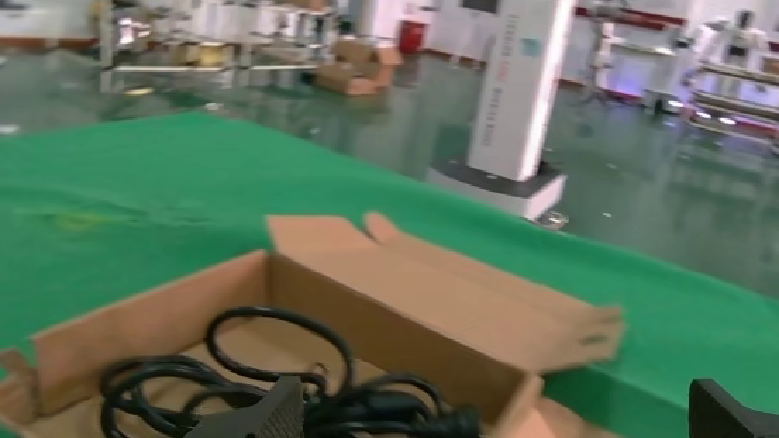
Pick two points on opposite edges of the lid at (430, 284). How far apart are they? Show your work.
True size ≈ 31.1 cm
Endpoints: (269, 220), (612, 356)
Size in pixels = √((612 − 269)² + (356 − 220)²) = 369 px
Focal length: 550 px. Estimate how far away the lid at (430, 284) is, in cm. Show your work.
Distance from the camera = focal length × true size ÷ size in pixels = 550 × 31.1 ÷ 369 = 46.4 cm
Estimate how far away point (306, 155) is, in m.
0.868
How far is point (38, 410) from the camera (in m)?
0.310
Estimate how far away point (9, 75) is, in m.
3.834
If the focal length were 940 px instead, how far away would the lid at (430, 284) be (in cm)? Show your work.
Distance from the camera = focal length × true size ÷ size in pixels = 940 × 31.1 ÷ 369 = 79.2 cm
